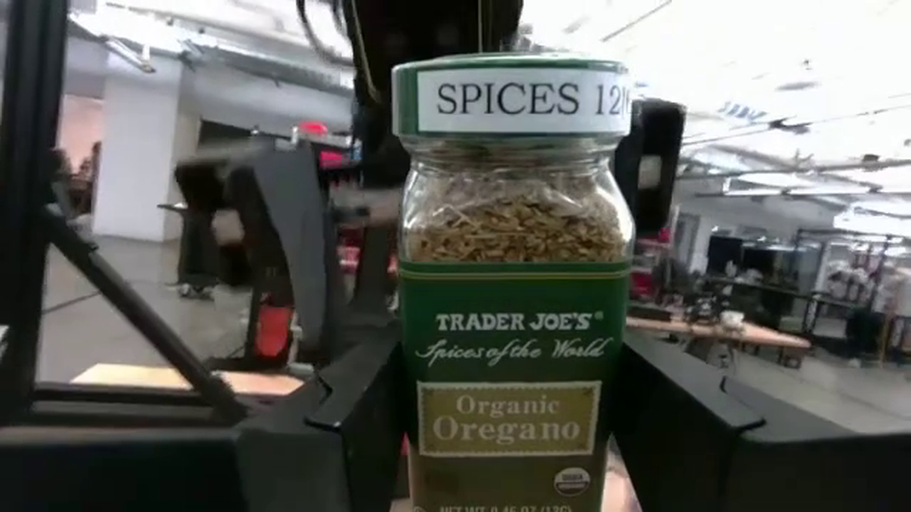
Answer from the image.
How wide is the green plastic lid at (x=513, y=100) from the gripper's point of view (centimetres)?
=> 1.2 centimetres
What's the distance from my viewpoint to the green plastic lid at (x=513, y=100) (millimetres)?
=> 73 millimetres
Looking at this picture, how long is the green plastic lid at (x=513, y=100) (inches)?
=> 1.6 inches
